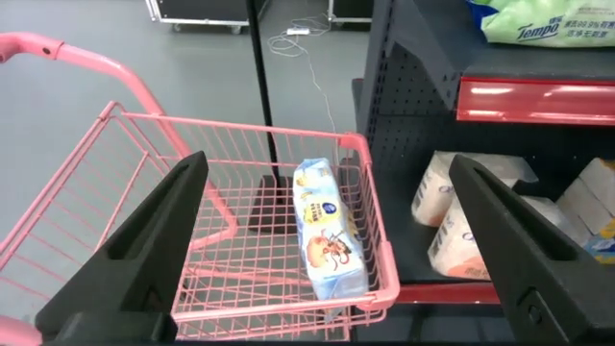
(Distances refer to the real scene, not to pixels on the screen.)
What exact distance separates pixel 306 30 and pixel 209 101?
0.927 m

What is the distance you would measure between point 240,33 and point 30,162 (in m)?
1.485

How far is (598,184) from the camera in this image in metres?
0.542

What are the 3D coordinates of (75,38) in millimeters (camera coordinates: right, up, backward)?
(-1577, 988, -2186)

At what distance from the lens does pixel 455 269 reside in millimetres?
575

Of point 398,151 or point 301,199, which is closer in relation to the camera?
point 301,199

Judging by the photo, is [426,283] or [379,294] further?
[426,283]

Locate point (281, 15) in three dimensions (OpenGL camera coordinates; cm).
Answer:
(-18.4, 124.8, -238.3)

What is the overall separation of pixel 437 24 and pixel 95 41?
251.9 centimetres

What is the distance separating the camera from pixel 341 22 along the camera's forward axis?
2.208 m

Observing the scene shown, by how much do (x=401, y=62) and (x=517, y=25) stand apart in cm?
28.0

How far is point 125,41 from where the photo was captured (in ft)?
7.127

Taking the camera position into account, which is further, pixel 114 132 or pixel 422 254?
pixel 114 132

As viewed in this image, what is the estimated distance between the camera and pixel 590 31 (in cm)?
31.5

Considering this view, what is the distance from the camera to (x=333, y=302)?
37.6 centimetres

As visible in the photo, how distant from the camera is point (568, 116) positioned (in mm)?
299

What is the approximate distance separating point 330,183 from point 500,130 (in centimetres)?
43.6

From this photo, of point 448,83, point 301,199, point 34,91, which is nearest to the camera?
point 448,83

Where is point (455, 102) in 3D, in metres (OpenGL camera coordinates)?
(0.144, 0.077, -0.305)

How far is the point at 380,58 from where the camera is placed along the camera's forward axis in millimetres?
578

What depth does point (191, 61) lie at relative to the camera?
6.621ft

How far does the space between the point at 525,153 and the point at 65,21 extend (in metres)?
3.012

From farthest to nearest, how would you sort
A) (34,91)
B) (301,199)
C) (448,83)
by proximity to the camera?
(34,91), (301,199), (448,83)
